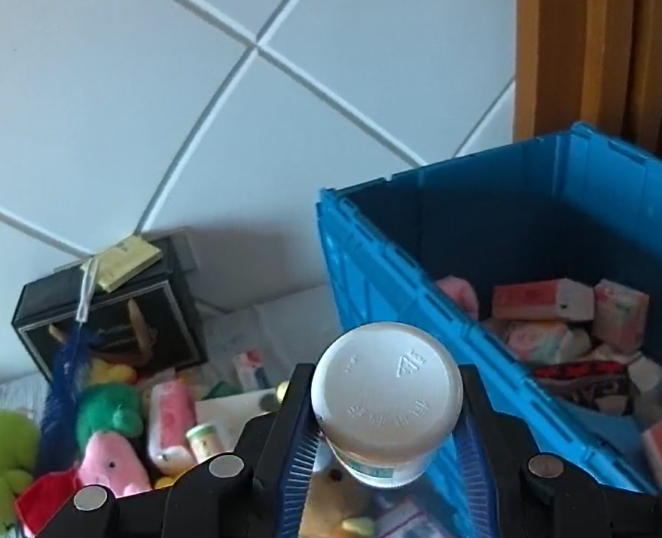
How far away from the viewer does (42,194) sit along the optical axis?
2.041 ft

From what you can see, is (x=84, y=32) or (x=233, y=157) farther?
(x=233, y=157)

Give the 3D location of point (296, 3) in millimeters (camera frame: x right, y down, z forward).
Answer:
(-61, -389, 606)

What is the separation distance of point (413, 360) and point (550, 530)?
49mm

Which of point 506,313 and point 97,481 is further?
point 506,313

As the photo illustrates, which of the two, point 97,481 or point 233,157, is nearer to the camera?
point 97,481

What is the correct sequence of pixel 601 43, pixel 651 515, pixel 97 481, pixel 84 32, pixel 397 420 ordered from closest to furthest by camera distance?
pixel 651 515, pixel 397 420, pixel 97 481, pixel 84 32, pixel 601 43

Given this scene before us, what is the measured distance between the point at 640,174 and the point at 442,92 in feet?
1.261

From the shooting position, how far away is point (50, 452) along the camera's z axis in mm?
518

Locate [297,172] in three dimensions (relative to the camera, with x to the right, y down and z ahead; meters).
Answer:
(-0.056, -0.157, 0.755)

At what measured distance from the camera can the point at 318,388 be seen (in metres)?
0.100

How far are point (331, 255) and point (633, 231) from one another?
1.319ft

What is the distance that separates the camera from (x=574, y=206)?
61.4 cm

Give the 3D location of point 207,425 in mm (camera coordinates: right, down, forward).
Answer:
(-146, 179, 505)

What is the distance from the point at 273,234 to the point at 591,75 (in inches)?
24.89

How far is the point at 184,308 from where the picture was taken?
0.669 meters

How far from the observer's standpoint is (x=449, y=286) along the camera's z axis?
51.0 centimetres

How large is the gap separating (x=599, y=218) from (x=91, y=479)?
2.467ft

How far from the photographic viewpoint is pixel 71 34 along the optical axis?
0.521 metres

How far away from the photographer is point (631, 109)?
29.23 inches

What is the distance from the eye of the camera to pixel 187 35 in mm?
585

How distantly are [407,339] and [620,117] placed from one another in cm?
85.5

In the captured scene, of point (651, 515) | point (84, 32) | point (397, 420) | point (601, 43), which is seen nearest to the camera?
point (651, 515)
